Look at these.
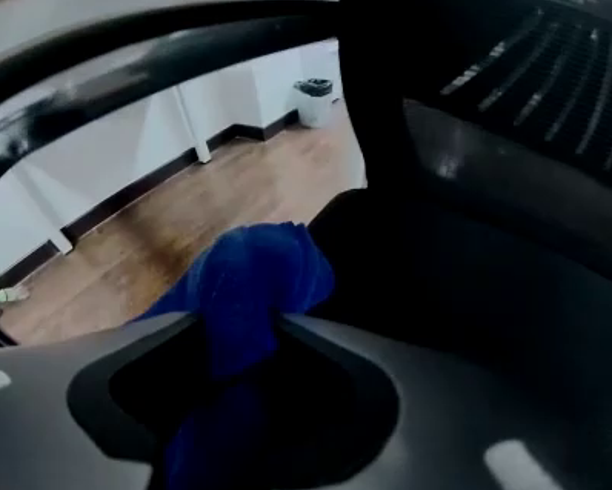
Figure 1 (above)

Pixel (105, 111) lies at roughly 0.057 metres from the camera.
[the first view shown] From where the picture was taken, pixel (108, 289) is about 0.673 metres away.
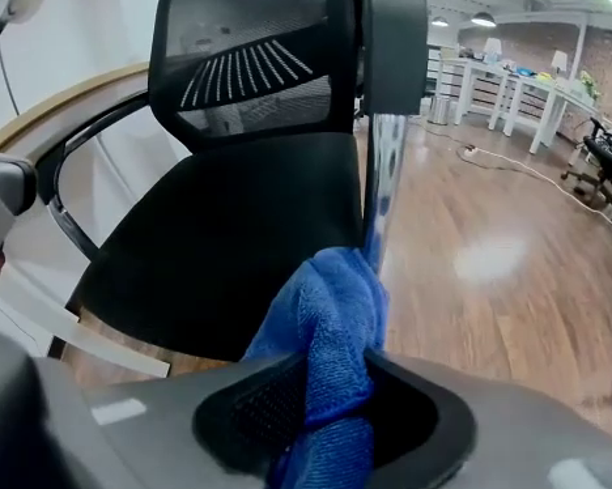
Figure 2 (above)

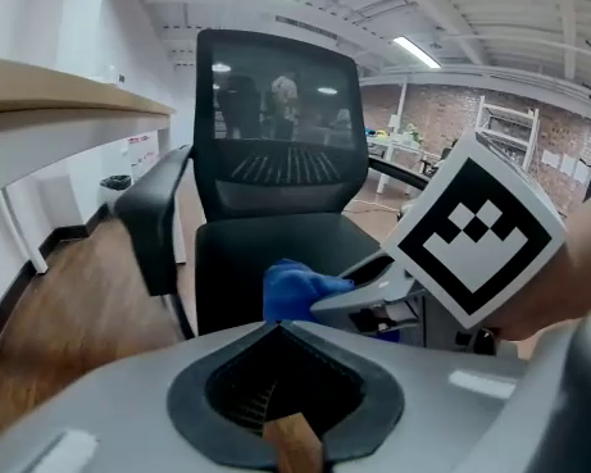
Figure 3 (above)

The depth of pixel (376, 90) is 4.430 metres.
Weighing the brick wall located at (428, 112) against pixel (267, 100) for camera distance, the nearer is pixel (267, 100).
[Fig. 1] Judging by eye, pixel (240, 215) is 0.928 metres from the camera.
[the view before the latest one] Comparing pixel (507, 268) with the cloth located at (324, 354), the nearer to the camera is the cloth located at (324, 354).
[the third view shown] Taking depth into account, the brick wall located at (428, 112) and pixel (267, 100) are 5.134 metres apart.
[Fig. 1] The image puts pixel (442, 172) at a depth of 0.220 metres.
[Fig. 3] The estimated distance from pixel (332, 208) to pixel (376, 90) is 5.865 metres.
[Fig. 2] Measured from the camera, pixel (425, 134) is 1.524 metres away.
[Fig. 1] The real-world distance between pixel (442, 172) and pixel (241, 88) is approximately 1.295 metres.
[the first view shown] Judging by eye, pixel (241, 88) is 1.099 metres from the camera.
